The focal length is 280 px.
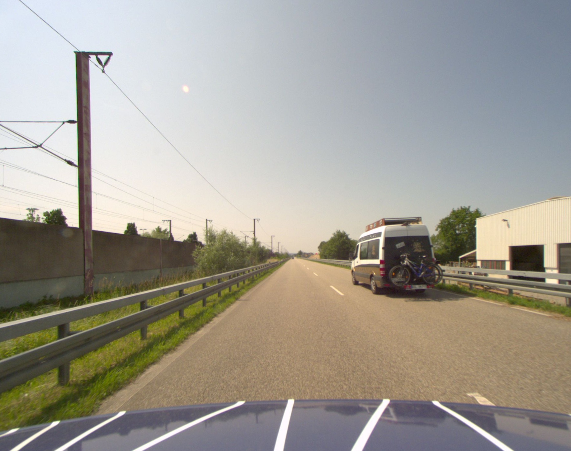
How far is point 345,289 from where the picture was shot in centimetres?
1309

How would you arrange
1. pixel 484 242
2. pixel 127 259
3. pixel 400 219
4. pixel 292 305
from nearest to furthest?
pixel 400 219 < pixel 292 305 < pixel 127 259 < pixel 484 242

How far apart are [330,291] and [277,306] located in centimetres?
409

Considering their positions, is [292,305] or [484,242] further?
[484,242]

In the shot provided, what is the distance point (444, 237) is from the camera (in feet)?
26.2

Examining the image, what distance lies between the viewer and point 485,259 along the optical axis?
37984 millimetres

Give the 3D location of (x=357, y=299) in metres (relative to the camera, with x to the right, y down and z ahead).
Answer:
(2.66, 2.73, 10.02)

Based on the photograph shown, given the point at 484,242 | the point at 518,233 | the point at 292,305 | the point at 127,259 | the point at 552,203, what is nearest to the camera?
the point at 292,305

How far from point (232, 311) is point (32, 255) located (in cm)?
832

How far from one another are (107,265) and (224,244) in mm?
9615

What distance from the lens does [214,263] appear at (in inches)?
871

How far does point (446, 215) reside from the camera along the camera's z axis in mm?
8434

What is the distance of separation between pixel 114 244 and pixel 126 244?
118cm

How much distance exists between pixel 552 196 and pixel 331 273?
26.2 m

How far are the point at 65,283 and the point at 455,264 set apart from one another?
48.9 ft

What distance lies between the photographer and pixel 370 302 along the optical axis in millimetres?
9273

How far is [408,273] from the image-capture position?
7.90 metres

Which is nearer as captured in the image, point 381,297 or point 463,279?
point 463,279

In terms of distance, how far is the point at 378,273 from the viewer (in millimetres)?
9899

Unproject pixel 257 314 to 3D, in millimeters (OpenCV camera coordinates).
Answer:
(-832, 2665, 8119)

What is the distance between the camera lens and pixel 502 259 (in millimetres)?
34904

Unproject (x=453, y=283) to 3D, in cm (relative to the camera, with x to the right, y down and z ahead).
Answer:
(445, 155, 718)

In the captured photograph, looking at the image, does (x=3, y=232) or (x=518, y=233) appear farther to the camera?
(x=518, y=233)
